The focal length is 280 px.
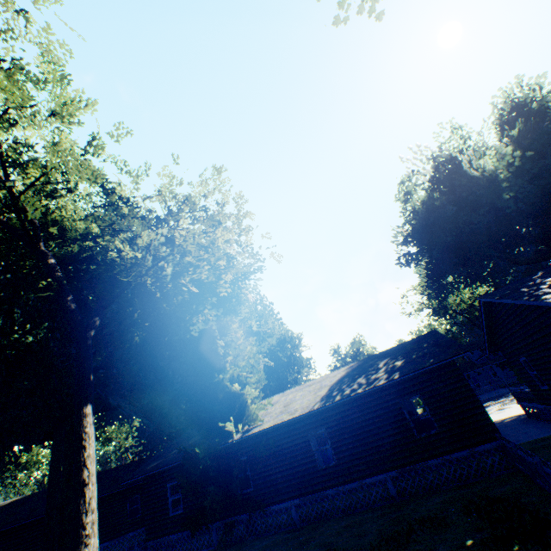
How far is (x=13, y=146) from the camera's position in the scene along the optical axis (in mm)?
11883

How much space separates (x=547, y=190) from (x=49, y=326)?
31231mm

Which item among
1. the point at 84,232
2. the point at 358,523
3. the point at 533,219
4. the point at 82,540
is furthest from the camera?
the point at 533,219

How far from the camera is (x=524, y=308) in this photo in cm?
1152

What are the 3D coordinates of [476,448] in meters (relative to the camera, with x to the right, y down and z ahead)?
(8.32, 7.14, 11.40)

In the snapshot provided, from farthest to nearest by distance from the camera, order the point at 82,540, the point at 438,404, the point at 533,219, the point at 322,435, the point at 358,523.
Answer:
the point at 533,219 > the point at 322,435 > the point at 438,404 > the point at 358,523 > the point at 82,540

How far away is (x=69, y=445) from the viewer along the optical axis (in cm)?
1675

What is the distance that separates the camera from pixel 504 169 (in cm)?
2102

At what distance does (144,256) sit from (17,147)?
636cm

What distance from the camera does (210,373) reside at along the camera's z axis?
59.0ft

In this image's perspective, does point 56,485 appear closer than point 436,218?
Yes

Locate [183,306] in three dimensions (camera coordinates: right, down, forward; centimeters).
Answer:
(-424, 141, 1275)

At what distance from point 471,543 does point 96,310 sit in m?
14.5

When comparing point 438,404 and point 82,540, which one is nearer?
point 82,540

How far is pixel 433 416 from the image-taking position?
12484 millimetres

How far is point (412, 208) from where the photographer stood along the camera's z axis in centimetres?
3262

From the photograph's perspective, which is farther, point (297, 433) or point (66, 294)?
point (297, 433)

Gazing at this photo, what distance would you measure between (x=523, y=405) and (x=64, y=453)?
29.1 m

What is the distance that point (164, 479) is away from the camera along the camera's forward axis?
57.2 ft

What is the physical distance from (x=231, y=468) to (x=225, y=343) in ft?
22.7

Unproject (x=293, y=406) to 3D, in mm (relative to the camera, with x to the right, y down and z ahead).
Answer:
(1012, 7528, 15797)

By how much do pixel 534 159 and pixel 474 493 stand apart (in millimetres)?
21344

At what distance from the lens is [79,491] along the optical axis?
7953 millimetres
